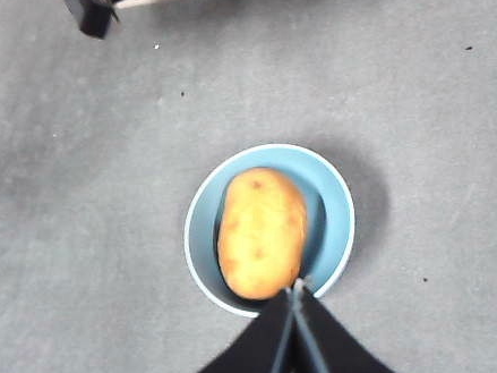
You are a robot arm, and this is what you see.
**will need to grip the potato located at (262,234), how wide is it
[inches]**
Around 2.3 inches across.

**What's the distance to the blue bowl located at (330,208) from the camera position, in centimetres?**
37.1 centimetres from the camera.

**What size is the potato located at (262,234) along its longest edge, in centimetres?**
About 8.9 centimetres.

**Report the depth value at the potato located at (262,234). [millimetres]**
331 millimetres, roughly.

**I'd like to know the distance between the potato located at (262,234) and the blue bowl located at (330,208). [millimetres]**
I get 64 millimetres.

